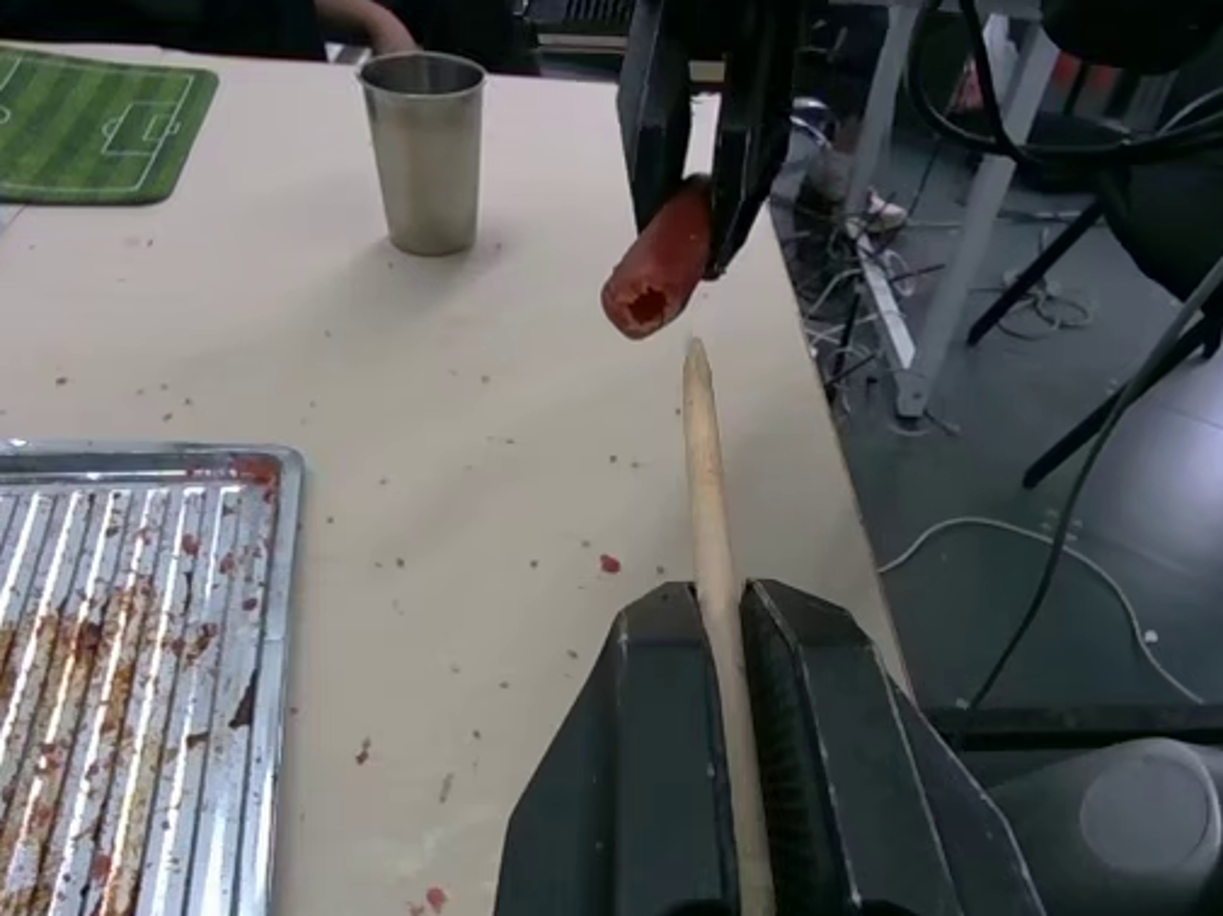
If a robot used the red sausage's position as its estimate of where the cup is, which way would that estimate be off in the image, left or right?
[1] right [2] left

[1]

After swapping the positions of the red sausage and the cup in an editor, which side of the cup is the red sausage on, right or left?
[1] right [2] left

[2]

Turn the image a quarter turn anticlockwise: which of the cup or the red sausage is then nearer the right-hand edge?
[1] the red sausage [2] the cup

[1]

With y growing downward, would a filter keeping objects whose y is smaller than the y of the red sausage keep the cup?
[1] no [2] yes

[2]

